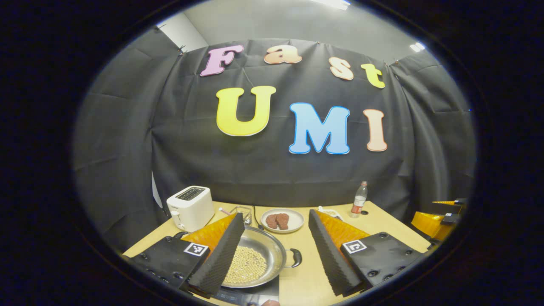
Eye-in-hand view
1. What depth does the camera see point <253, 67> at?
about 74.0 centimetres
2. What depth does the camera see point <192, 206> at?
about 43.3 centimetres
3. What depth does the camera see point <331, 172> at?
about 74.2 centimetres
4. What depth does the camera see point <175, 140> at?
about 71.7 centimetres
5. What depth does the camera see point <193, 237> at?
about 7.8 centimetres
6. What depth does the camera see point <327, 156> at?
about 73.7 centimetres
